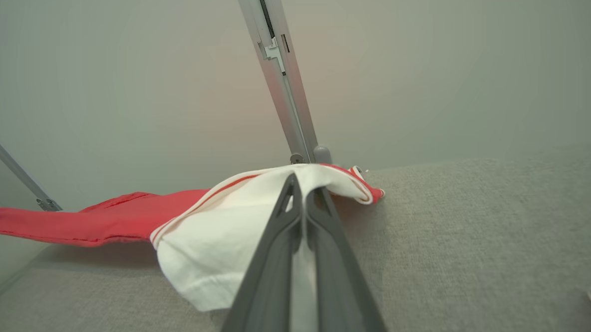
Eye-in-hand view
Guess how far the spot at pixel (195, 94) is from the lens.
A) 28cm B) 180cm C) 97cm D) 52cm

D) 52cm

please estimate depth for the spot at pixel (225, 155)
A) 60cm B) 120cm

A) 60cm

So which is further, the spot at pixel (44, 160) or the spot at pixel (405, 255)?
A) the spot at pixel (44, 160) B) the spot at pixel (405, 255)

A) the spot at pixel (44, 160)

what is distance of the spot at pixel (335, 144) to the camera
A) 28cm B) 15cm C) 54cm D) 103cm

C) 54cm

